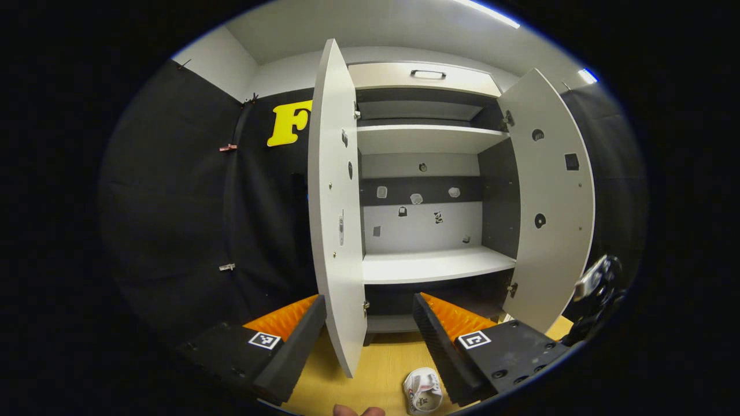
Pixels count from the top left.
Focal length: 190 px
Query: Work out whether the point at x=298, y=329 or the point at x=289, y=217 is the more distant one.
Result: point at x=289, y=217
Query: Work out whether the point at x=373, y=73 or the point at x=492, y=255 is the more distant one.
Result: point at x=492, y=255
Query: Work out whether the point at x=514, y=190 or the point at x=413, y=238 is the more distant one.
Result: point at x=413, y=238
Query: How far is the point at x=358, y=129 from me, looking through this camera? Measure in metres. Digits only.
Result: 0.473
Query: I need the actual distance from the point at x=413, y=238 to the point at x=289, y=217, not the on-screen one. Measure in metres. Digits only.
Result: 0.588
